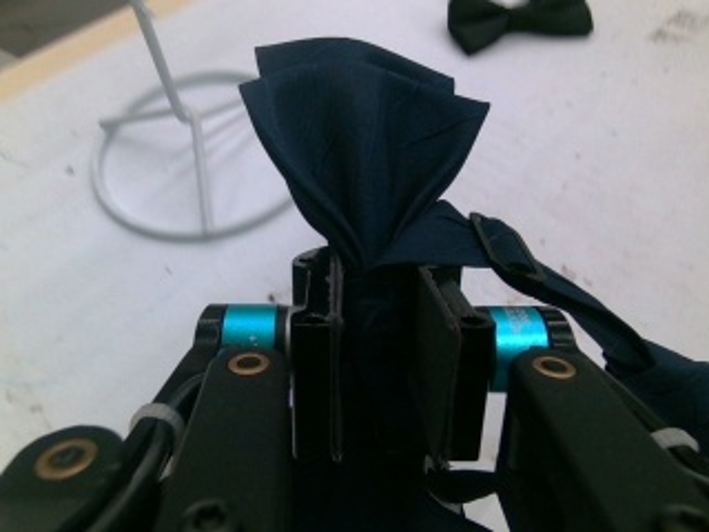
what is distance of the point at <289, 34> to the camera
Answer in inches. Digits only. 13.8
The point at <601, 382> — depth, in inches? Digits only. 2.7
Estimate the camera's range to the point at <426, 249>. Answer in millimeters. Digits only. 96
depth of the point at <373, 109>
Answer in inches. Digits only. 3.7
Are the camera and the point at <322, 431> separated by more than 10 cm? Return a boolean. False
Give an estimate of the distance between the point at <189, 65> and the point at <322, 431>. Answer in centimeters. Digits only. 32.0
